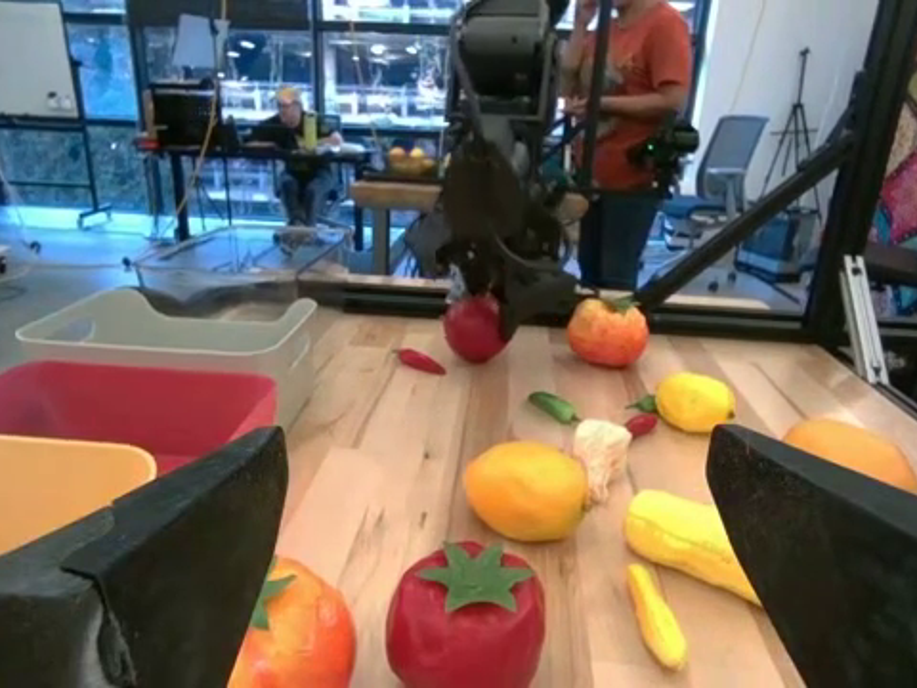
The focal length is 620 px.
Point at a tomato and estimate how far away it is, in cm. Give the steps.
Location: (467, 608)
Edge pixels: (388, 615), (543, 615)
Size in the image = 543 − 388 = 155 px
Actual size ≈ 6.2 cm
Distance = focal length × actual size ÷ size in the image = 620 × 6.2 ÷ 155 = 24.8 cm
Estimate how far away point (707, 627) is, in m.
0.312
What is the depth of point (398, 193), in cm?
196.7
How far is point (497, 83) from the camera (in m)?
0.468
